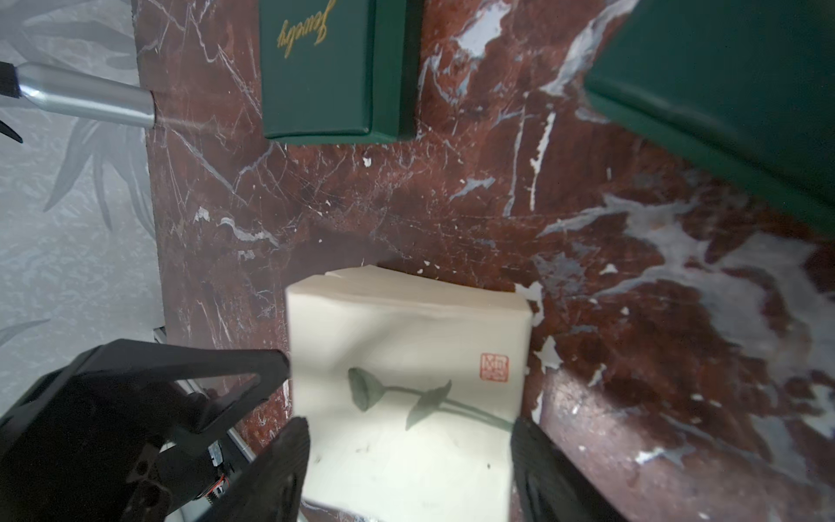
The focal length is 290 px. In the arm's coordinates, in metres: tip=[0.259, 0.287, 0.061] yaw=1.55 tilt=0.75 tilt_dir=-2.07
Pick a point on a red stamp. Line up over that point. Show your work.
Red stamp: at (494, 363)
Spot straight below the gripper: (425, 416)
Offset right in the picture ~ 0.020 m
Offset up in the picture ~ 0.020 m
Picture right, in the arm's axes = (cos(yaw), sin(yaw)) = (cos(1.55), sin(1.55)) = (0.021, 1.000)
Picture up, in the arm's axes = (-sin(yaw), cos(yaw)) = (-1.000, 0.021)
Move = offset right * picture right + offset up * picture up = 0.020 * (0.021, 1.000) + 0.020 * (-1.000, 0.021) = (-0.020, 0.020) m
Goal = tip + move = (0.259, 0.287) + (-0.020, 0.020) = (0.239, 0.307) m
Distance to move = sqrt((-0.020)**2 + 0.020**2) = 0.028 m
Lined up to begin with (within 0.02 m)? 0.028 >= 0.02, so no
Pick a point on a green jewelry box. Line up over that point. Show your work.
Green jewelry box: at (340, 49)
Spot straight below the gripper: (425, 416)
Offset right in the picture ~ -0.049 m
Offset up in the picture ~ 0.126 m
Picture right, in the arm's axes = (cos(yaw), sin(yaw)) = (cos(1.55), sin(1.55)) = (0.021, 1.000)
Picture up, in the arm's axes = (-sin(yaw), cos(yaw)) = (-1.000, 0.021)
Move = offset right * picture right + offset up * picture up = -0.049 * (0.021, 1.000) + 0.126 * (-1.000, 0.021) = (-0.127, -0.046) m
Goal = tip + move = (0.259, 0.287) + (-0.127, -0.046) = (0.132, 0.241) m
Distance to move = sqrt((-0.127)**2 + (-0.046)**2) = 0.135 m
Lined up to begin with (within 0.02 m)? 0.135 >= 0.02, so no
